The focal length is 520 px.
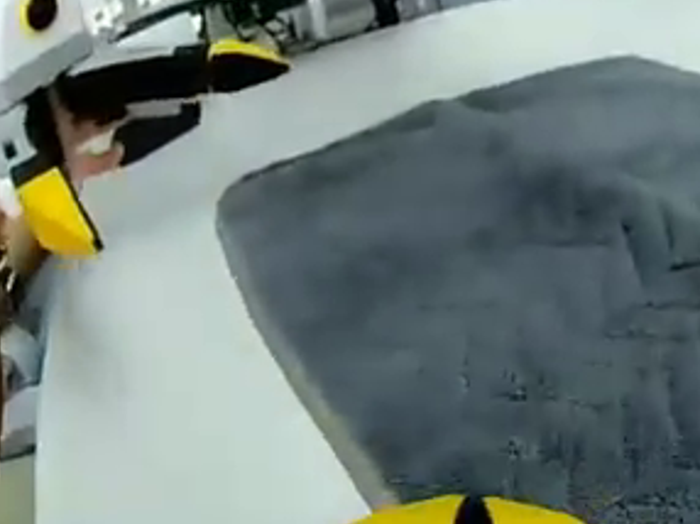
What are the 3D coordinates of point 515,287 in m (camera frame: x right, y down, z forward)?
(0.057, 0.009, 0.173)

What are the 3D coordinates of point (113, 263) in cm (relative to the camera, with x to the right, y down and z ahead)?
(-14.3, 0.1, 28.9)

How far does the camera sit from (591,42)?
1.330 ft

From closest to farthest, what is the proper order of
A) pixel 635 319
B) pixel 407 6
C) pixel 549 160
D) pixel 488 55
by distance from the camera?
pixel 635 319, pixel 549 160, pixel 488 55, pixel 407 6

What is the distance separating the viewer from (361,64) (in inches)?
19.41

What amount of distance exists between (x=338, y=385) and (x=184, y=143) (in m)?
0.343

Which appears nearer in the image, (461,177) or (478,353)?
(478,353)

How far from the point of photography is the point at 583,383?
0.134m

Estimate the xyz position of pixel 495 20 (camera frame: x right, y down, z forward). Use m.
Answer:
(0.161, -0.287, 0.547)

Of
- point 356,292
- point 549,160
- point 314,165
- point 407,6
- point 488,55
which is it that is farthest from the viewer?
point 407,6

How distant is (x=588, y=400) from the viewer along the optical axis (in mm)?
130

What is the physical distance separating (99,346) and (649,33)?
1.700 ft

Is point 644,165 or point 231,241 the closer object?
point 644,165

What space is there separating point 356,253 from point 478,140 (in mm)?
106

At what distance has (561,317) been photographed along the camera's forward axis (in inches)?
6.11

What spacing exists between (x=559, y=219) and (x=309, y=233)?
11.2 centimetres

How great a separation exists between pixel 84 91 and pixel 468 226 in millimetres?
225

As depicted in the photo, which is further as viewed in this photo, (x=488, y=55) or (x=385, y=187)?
(x=488, y=55)

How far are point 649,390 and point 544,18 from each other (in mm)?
530

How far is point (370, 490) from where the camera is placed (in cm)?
13.1

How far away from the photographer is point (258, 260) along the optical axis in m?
0.235

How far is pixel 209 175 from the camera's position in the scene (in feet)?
1.157

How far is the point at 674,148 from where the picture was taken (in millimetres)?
216
